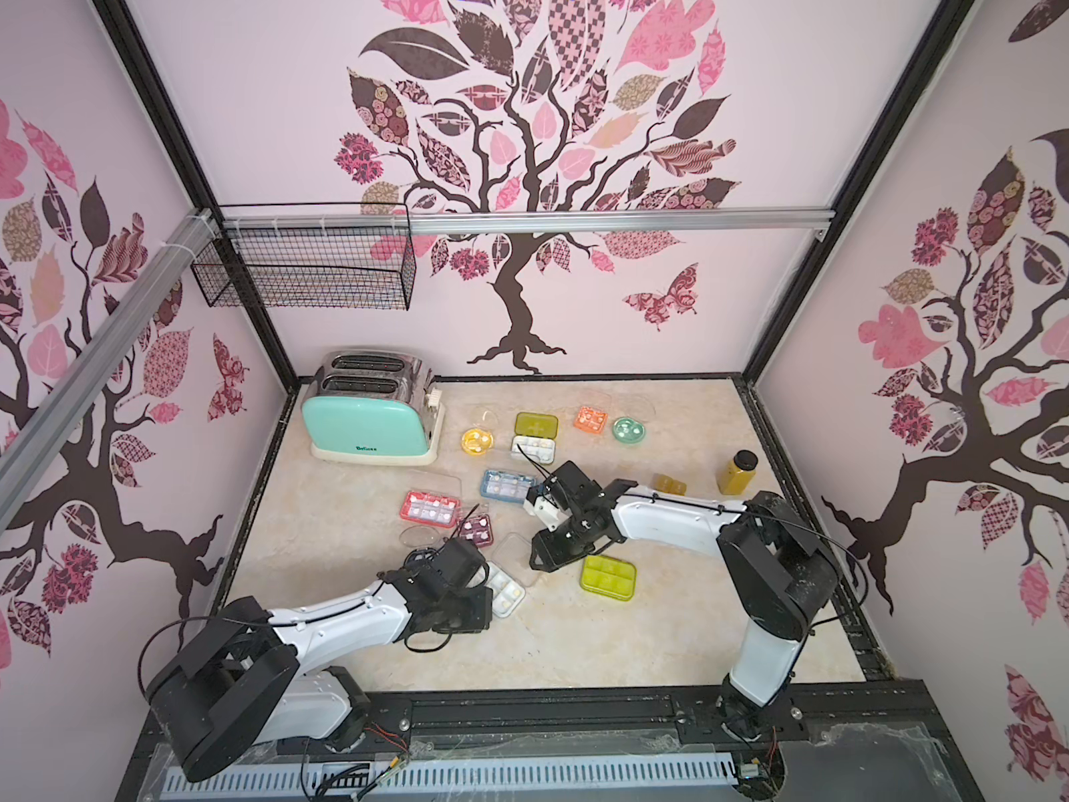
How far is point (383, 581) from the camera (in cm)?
61.4
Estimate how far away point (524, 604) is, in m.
0.876
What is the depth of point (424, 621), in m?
0.640
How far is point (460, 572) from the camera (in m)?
0.696
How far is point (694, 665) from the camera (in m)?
0.817
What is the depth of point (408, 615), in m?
0.594
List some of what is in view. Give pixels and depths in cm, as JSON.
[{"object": "yellow round pillbox", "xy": [477, 442], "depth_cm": 109.3}, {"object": "white slotted cable duct", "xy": [254, 782], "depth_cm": 70.7}, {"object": "mint green toaster", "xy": [367, 406], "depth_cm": 97.9}, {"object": "green round pillbox", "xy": [627, 430], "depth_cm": 112.6}, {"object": "red rectangular pillbox", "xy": [420, 507], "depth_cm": 98.9}]
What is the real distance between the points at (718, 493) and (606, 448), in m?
0.251
